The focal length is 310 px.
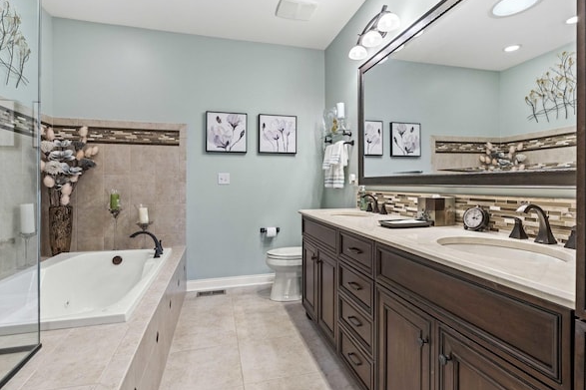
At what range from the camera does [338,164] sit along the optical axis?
113 inches

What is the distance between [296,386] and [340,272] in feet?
2.13

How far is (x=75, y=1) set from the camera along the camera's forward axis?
105 inches

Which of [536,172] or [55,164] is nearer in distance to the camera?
[536,172]

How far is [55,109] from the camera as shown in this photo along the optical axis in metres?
2.92

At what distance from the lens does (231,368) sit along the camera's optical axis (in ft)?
6.04

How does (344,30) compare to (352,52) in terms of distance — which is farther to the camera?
(344,30)

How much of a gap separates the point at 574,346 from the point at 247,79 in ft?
10.7

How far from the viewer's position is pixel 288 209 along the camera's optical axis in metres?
3.45

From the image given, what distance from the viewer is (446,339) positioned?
96 centimetres

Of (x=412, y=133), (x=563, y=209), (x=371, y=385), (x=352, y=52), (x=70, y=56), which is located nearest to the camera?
(x=563, y=209)

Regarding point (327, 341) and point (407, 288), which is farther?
point (327, 341)

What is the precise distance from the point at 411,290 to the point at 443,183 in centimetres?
83

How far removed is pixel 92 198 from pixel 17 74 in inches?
66.8

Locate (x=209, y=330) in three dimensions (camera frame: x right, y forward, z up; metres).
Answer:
(-0.62, 2.33, -1.01)

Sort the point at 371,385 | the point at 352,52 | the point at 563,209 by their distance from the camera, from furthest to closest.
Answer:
the point at 352,52 > the point at 371,385 > the point at 563,209

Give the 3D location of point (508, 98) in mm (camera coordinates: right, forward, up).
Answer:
(929, 1333, 416)

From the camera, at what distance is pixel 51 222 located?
2781mm

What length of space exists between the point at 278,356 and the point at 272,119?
2.29 metres

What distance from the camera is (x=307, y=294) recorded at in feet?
7.92

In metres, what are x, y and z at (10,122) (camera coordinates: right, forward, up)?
(-1.28, 1.47, 0.33)

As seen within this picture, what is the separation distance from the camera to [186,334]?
227 centimetres

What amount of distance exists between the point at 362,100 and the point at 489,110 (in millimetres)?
1272
